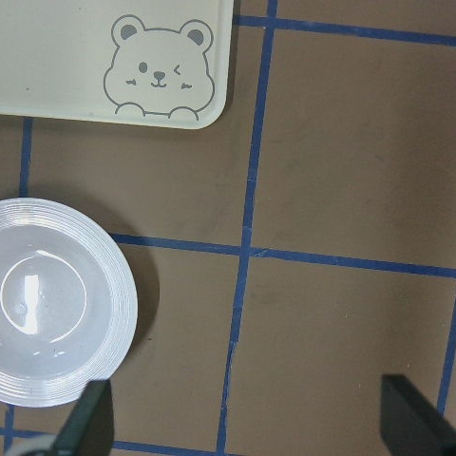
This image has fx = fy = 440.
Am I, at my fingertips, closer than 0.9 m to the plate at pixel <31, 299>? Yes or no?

Yes.

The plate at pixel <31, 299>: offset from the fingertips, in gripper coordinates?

Left by 0.210 m, then down by 0.057 m, then forward by 0.322 m.

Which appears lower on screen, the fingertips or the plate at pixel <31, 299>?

The fingertips.

